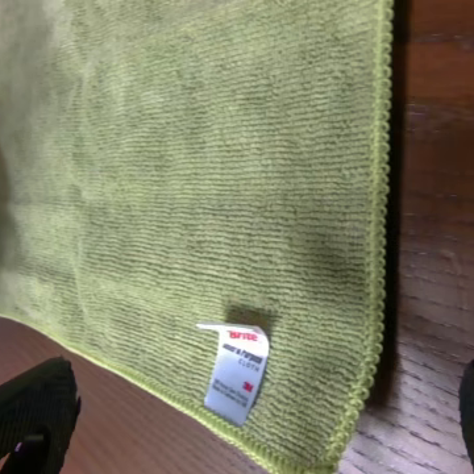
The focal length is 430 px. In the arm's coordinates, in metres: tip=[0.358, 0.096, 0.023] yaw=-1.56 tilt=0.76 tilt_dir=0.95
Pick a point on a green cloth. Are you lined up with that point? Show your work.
Green cloth: pixel (171, 183)
Spot straight below the gripper: (328, 360)
Gap right in the picture ≈ -0.068 m
Gap up in the picture ≈ 0.054 m
Picture right, in the arm's axes = (cos(yaw), sin(yaw)) = (cos(-1.56), sin(-1.56)) = (0.011, -1.000)
Picture up, in the arm's axes = (-sin(yaw), cos(yaw)) = (1.000, 0.011)
Move = gap right * picture right + gap up * picture up = -0.068 * (0.011, -1.000) + 0.054 * (1.000, 0.011) = (0.053, 0.069) m
Goal = tip + move = (0.358, 0.096) + (0.053, 0.069) = (0.411, 0.165) m
Length of the move = sqrt(0.053^2 + 0.069^2) = 0.087 m
Lined up (within 0.02 m)? 0.087 >= 0.02, so no
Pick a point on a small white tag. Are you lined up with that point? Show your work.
Small white tag: pixel (242, 341)
Spot straight below the gripper: (328, 360)
Gap right in the picture ≈ -0.032 m
Gap up in the picture ≈ 0.000 m
Picture right, in the arm's axes = (cos(yaw), sin(yaw)) = (cos(-1.56), sin(-1.56)) = (0.011, -1.000)
Picture up, in the arm's axes = (-sin(yaw), cos(yaw)) = (1.000, 0.011)
Move = gap right * picture right + gap up * picture up = -0.032 * (0.011, -1.000) + 0.000 * (1.000, 0.011) = (0.000, 0.032) m
Goal = tip + move = (0.358, 0.096) + (0.000, 0.032) = (0.358, 0.128) m
Length of the move = sqrt(0.000^2 + 0.032^2) = 0.032 m
Lined up (within 0.02 m)? 0.032 >= 0.02, so no
